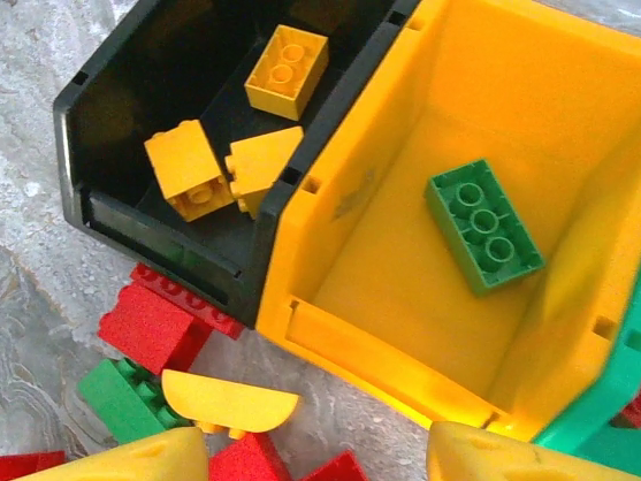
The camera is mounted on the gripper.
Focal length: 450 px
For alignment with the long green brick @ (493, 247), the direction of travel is right.
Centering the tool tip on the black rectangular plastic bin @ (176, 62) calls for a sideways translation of 74 mm to the left.
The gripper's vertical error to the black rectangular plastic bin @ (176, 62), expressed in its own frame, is 74 mm up.
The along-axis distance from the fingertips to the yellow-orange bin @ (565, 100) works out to 162 mm.
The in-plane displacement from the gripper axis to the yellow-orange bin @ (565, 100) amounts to 123 mm to the right and 57 mm up.
